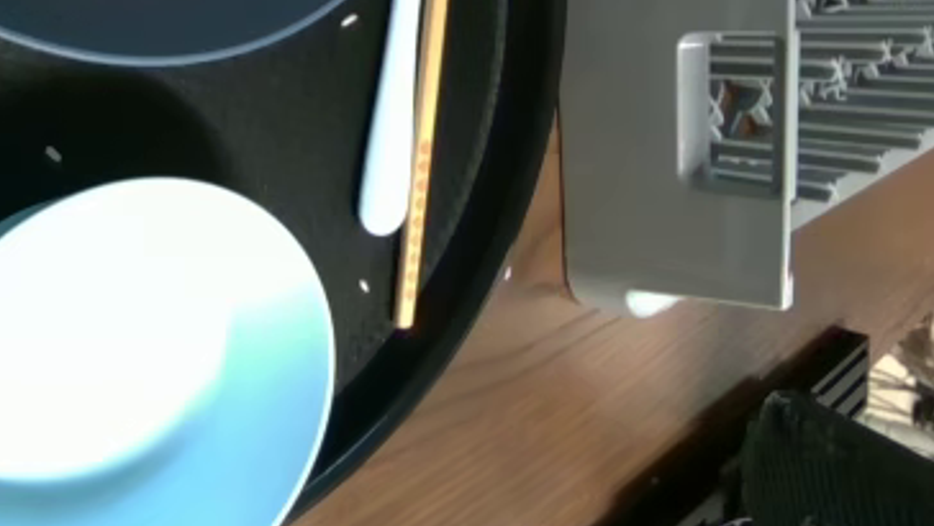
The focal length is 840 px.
Please say distance from gripper finger tip until the wooden chopstick. (Unit: millimeters)
231 millimetres
The white bowl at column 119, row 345 sideways from the fingers: how far? (Unit: millimeters)
left: 70 millimetres
How much farther forward along the tool axis is the white bowl than the fingertips? (Unit: millimeters)
126 millimetres
